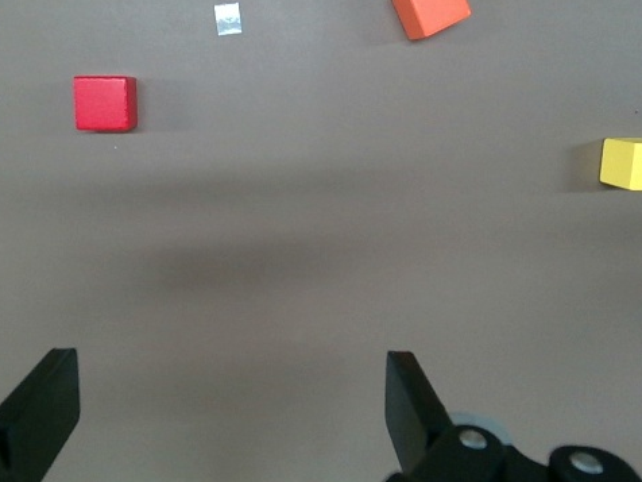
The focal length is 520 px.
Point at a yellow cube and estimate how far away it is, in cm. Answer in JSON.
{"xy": [639, 162], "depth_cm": 53.2}
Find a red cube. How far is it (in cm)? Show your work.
Position in the image: (104, 103)
Edges: (73, 103), (136, 103)
Apparent span = 136 - 73 = 63 px
True span: about 5.8 cm
Depth = focal length * true span / apparent span = 520 * 5.8 / 63 = 47.9 cm
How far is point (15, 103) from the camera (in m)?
0.521
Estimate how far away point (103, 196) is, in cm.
54.4
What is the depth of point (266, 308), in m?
0.577
